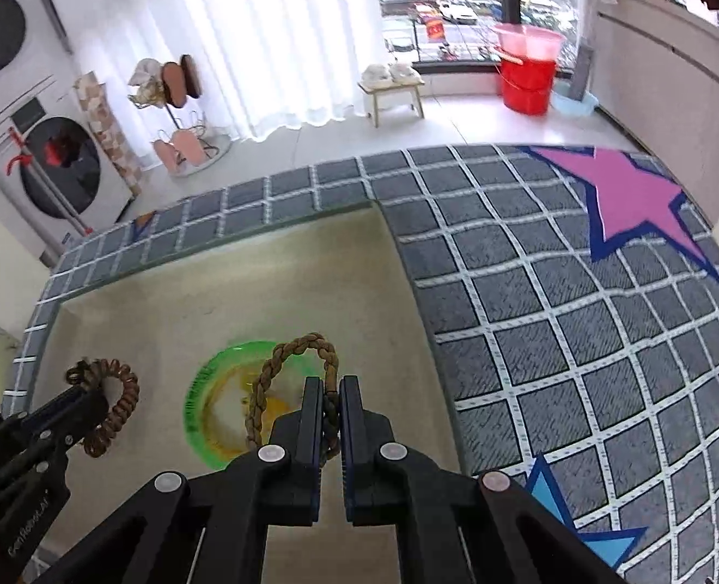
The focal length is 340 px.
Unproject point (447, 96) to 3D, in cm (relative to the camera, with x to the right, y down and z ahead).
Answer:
(51.0, -108.3, 158.8)

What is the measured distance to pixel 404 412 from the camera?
0.519 feet

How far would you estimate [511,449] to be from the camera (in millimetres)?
139

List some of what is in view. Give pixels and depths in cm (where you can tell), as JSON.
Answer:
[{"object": "grey checked mat", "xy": [554, 313], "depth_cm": 17.8}, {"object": "blue star", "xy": [614, 549]}, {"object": "green bangle", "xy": [206, 400]}, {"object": "pink star", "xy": [630, 199]}, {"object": "tan braided bracelet", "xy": [282, 367]}]

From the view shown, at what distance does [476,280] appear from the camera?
0.656 ft

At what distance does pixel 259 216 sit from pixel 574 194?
0.27 metres

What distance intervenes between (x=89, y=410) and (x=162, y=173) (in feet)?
6.27

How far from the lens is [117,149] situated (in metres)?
1.29

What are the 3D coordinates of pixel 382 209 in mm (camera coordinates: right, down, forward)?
(14, -50, 199)

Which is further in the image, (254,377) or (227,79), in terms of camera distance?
(227,79)

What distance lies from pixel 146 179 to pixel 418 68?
1641mm

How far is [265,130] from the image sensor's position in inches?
63.26

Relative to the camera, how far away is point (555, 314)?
17.7 cm

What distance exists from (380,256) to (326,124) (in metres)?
1.59

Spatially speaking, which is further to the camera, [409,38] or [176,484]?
[409,38]

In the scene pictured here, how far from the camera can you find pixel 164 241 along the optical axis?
0.899 feet

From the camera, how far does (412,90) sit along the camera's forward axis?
1.35 m
